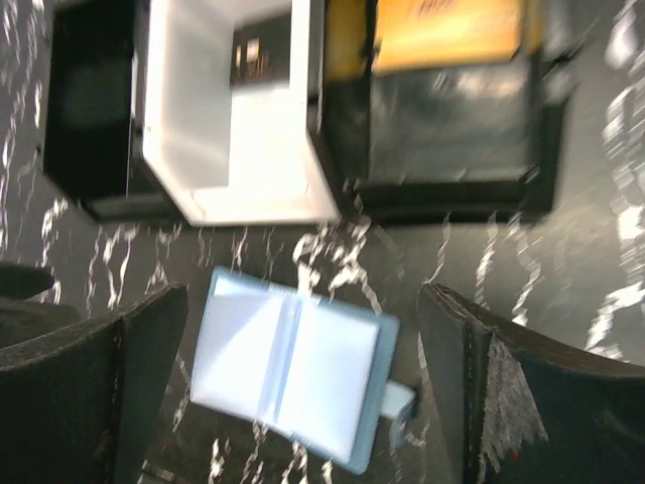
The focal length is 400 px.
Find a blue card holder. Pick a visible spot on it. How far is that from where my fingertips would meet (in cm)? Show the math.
Where the fingertips would meet: at (301, 290), depth ≈ 14.9 cm
Blue card holder: at (296, 363), depth ≈ 28.3 cm
Ahead = object depth − fingertip depth = 28.3 − 14.9 = 13.4 cm
Right of the fingertips ≈ -1.1 cm
Down from the fingertips ≈ 6.7 cm
Straight-line distance = √(ahead² + right² + down²) = √(13.4² + (-1.1)² + 6.7²) = 15.0 cm
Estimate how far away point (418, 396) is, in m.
0.251
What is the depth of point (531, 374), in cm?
7.3
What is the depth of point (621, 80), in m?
0.216
